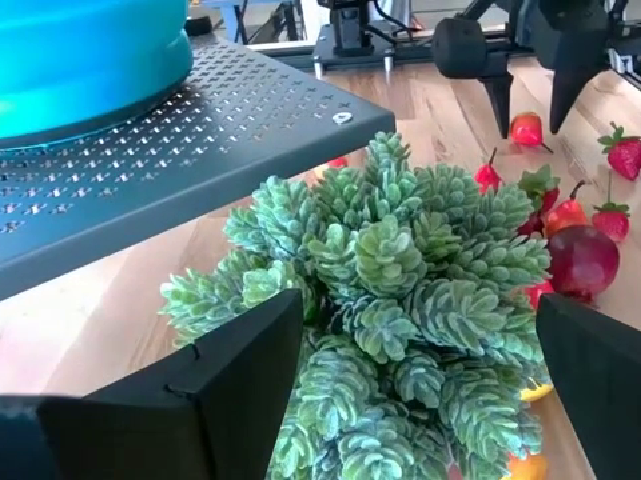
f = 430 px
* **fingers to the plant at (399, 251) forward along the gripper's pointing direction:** 1.2 centimeters
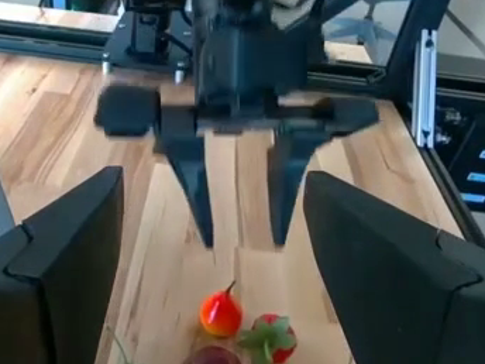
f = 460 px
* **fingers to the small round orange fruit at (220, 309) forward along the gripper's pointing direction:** 17.8 centimeters
